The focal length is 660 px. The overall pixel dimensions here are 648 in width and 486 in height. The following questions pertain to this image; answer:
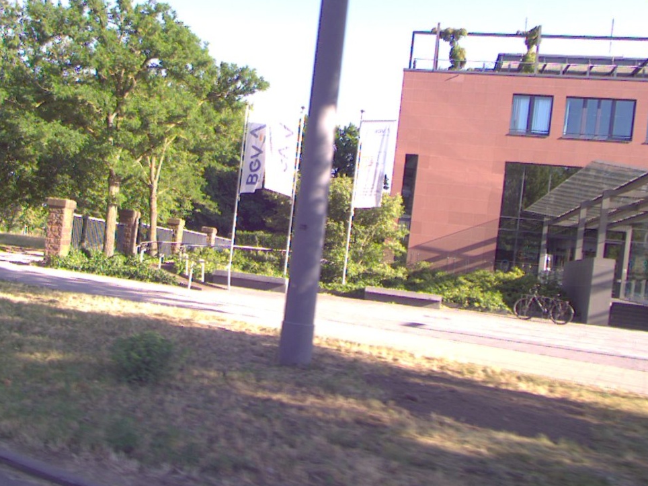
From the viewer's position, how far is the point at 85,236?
2343 centimetres

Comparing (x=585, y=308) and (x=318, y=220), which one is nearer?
(x=318, y=220)

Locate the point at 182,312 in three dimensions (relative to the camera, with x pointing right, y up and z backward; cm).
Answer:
(-267, -125, -1223)

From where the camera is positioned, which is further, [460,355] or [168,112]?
[168,112]

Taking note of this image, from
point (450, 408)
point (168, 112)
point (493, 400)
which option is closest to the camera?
point (450, 408)

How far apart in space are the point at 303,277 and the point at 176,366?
6.67 feet

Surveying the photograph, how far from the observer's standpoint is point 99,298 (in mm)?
13253

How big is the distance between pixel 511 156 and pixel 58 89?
27606 millimetres

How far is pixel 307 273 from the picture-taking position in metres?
8.18

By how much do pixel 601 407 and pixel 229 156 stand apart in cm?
4265

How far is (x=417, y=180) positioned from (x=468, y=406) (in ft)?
110

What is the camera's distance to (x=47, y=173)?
26.6m

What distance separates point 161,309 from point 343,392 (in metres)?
6.31

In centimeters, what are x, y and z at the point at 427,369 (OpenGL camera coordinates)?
(142, -170, -943)

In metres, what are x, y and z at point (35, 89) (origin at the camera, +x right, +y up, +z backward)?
(-9.03, 4.63, -20.00)

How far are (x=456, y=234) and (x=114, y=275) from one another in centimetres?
2400

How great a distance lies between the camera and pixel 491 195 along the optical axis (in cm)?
3936

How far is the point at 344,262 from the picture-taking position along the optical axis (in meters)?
24.4

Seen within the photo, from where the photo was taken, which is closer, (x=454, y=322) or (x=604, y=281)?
(x=454, y=322)

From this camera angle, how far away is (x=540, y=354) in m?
13.1

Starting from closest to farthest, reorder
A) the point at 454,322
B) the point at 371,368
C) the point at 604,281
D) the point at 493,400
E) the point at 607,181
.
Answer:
the point at 493,400, the point at 371,368, the point at 454,322, the point at 604,281, the point at 607,181

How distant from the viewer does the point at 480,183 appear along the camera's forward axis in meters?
39.5

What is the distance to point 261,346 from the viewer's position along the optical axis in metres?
9.64
